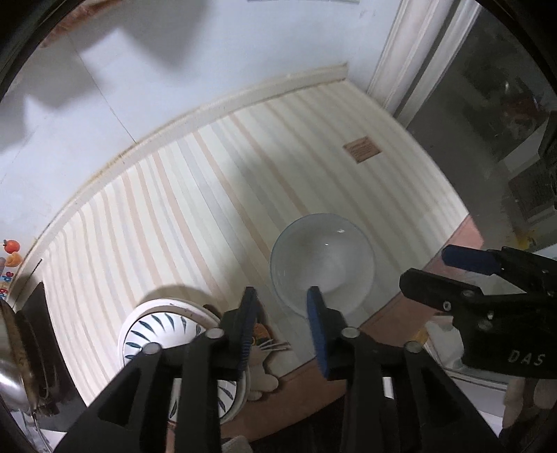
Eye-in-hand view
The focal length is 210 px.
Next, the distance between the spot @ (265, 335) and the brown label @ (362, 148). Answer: The distance is about 36.4 centimetres.
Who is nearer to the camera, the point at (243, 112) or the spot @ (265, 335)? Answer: The spot @ (265, 335) is nearer the lens.
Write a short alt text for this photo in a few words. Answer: Black gripper above dishes on a table
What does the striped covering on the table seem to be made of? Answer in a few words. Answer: Fabric
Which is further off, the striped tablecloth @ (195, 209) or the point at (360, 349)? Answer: The striped tablecloth @ (195, 209) sits farther back.
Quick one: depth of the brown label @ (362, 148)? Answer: I'd say 36.4 centimetres.
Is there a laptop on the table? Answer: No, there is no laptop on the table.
